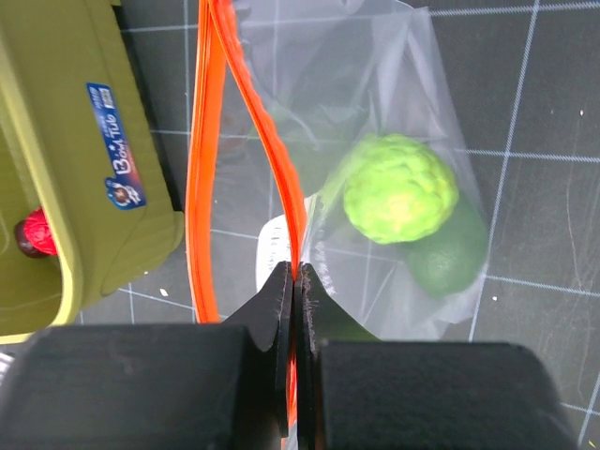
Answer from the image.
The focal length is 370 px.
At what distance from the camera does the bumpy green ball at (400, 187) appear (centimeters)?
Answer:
About 28.6 centimeters.
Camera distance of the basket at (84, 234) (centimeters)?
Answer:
Around 29.3 centimeters.
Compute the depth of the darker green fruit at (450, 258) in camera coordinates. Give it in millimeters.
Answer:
I'd say 332 millimeters.
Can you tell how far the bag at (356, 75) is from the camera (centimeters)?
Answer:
I'd estimate 32.6 centimeters.
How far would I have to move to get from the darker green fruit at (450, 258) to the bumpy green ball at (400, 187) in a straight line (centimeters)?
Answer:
My estimate is 9.5 centimeters.
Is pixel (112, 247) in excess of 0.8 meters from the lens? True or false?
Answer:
False
